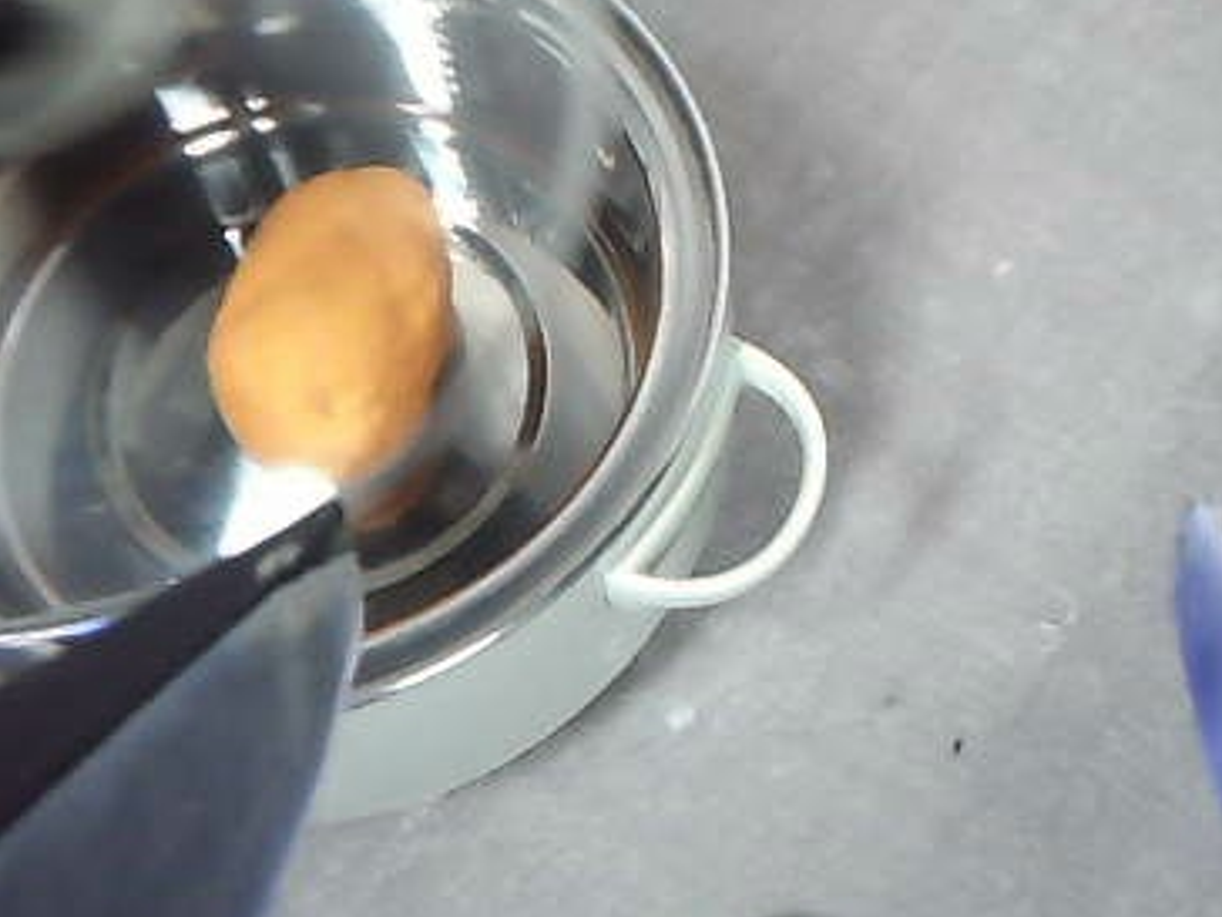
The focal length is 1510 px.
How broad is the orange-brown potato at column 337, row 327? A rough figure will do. 6 cm
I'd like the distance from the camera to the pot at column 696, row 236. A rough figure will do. 39 cm
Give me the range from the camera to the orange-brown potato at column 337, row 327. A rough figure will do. 40 cm
